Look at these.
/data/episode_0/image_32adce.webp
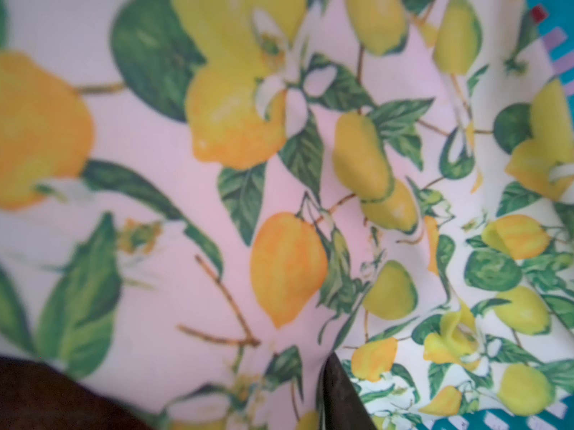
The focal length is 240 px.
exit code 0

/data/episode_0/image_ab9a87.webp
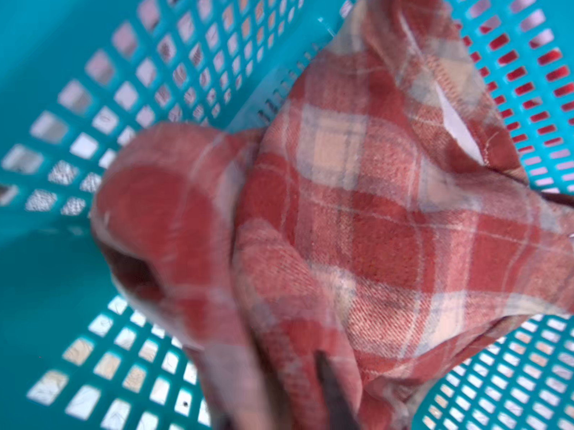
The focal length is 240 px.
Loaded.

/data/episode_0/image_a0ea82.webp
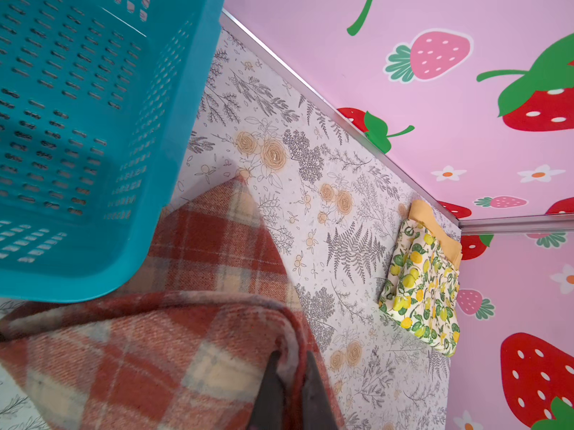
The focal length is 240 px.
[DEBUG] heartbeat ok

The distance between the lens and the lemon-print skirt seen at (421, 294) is 430 millimetres.
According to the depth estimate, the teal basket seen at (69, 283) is 131 millimetres from the camera.
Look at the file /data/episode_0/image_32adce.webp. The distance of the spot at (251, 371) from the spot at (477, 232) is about 115 millimetres.
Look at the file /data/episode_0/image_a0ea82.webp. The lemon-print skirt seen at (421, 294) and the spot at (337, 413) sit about 237 millimetres from each other.
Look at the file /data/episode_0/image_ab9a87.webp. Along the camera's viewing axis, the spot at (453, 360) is 178 millimetres out.
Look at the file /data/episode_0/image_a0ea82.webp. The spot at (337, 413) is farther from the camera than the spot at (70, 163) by 145 millimetres.
